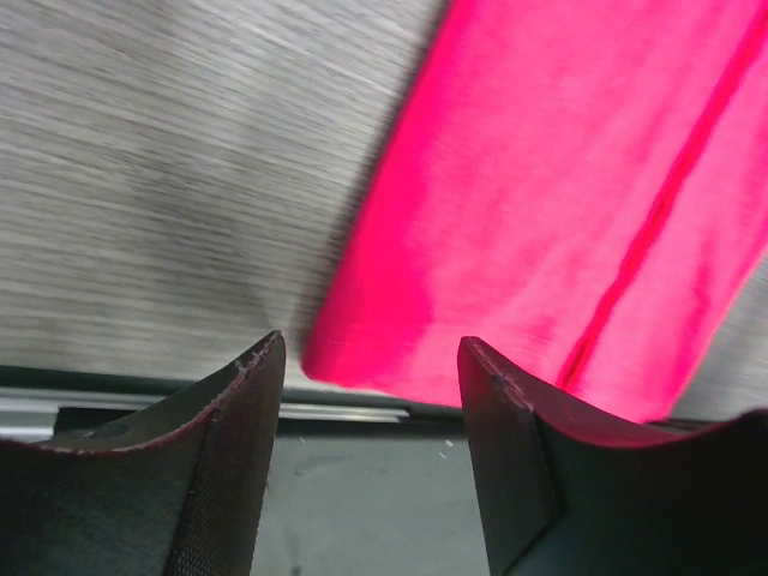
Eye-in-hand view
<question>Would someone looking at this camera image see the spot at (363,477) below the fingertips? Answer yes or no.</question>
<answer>yes</answer>
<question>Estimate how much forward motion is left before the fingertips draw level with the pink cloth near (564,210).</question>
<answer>0.06 metres</answer>
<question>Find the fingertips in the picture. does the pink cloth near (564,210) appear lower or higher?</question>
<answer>higher</answer>
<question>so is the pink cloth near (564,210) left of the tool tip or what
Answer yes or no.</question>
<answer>no</answer>
